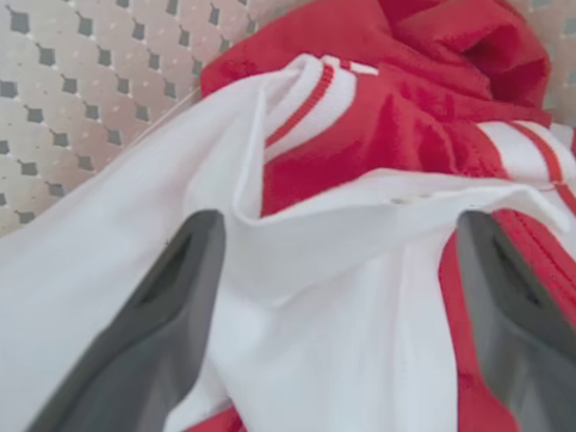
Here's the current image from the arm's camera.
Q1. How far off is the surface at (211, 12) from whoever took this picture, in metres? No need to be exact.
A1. I'd estimate 0.18 m.

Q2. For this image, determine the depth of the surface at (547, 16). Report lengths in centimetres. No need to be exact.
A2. 16 cm from the camera.

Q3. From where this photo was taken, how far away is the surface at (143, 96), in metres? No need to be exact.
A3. I'd estimate 0.18 m.

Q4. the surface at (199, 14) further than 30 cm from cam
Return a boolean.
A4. False

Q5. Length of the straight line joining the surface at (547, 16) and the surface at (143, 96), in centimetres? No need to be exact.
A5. My estimate is 12 cm.

